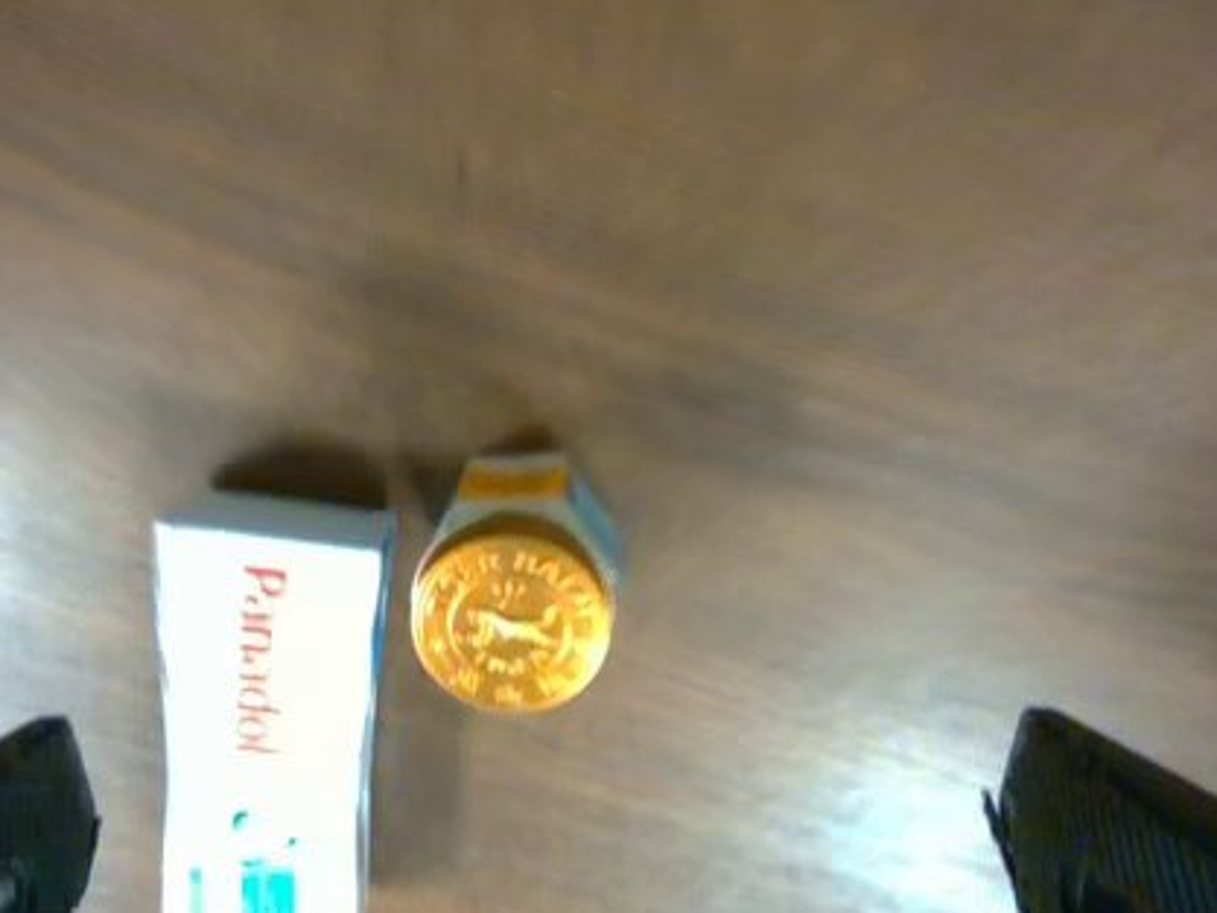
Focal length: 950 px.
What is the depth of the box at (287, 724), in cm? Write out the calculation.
Real size: about 4.8 cm
Edge pixels: (164, 724), (372, 724)
Apparent size = 372 - 164 = 208 px
Distance from the camera = focal length * real size / apparent size = 950 * 4.8 / 208 = 21.9 cm
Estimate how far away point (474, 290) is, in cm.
21.7
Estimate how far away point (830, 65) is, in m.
0.20
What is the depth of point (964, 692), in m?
0.24
